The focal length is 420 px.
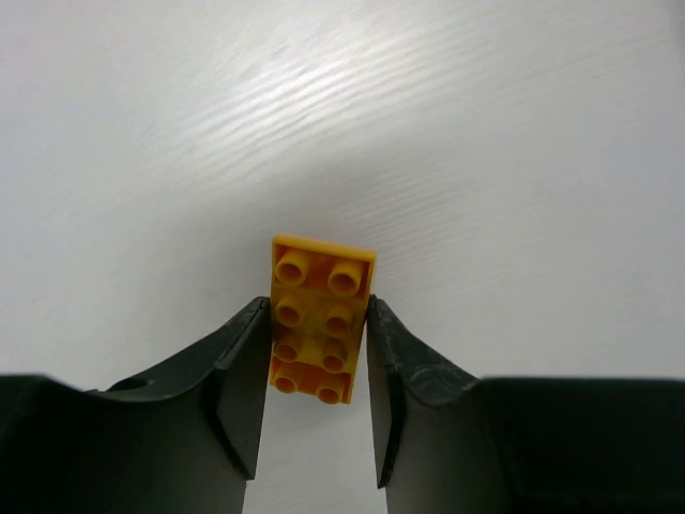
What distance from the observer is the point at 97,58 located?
0.579 feet

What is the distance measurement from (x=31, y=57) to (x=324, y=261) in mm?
156

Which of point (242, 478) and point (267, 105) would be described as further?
point (267, 105)

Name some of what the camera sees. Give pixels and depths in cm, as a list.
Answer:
- orange-yellow lego [320, 320]: 14.3 cm

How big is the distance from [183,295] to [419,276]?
0.119 metres

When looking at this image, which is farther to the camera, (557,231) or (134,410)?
(557,231)

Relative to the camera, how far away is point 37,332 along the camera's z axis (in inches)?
8.21

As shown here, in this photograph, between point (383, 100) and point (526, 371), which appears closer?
point (383, 100)

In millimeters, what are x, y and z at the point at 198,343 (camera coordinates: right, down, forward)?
(-33, 20, 101)

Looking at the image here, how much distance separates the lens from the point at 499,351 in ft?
0.759

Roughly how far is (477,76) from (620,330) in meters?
0.162

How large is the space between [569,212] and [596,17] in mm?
88

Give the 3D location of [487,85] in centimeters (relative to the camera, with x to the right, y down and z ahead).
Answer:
(7.0, -8.1, 19.2)

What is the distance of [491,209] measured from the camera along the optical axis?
8.20 inches

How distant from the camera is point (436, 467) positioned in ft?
0.187

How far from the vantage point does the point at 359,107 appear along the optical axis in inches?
7.49

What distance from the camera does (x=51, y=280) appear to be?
0.662ft

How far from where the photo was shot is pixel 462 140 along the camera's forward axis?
198 millimetres
